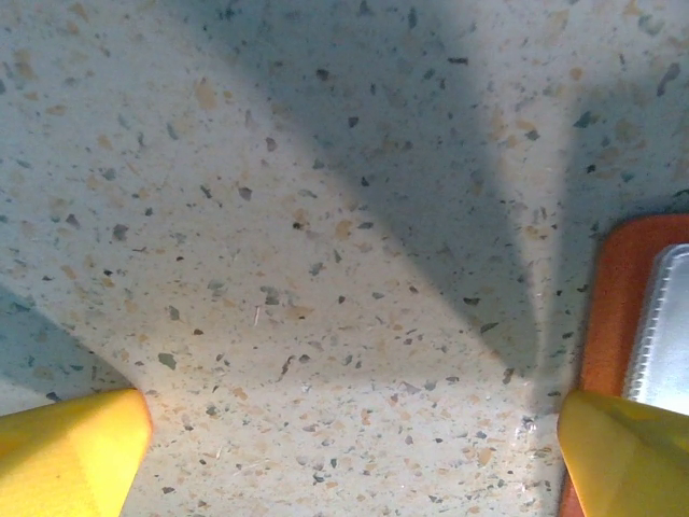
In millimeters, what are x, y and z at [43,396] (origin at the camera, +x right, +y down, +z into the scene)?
(-66, 30, 90)

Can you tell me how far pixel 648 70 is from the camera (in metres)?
0.067

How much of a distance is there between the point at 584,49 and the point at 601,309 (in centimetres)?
4.9

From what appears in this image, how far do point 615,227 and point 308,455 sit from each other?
82 mm

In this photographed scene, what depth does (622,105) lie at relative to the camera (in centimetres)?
6.9

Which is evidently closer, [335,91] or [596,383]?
[335,91]

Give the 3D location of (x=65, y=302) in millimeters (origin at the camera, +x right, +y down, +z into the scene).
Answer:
(-54, 9, 81)

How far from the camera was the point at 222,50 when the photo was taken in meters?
0.064

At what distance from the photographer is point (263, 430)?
0.096m

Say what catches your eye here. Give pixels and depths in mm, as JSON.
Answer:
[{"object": "bare speckled tabletop", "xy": [323, 215], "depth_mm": 75}]

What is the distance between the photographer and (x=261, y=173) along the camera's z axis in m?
0.072

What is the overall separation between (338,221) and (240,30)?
1.33 inches

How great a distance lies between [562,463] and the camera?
104 millimetres

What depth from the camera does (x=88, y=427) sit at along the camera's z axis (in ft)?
0.246

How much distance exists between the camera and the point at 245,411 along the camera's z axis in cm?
9.4

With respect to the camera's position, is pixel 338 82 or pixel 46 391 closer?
pixel 338 82

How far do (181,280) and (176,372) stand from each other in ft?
0.073

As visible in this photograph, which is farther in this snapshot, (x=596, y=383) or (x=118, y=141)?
(x=596, y=383)
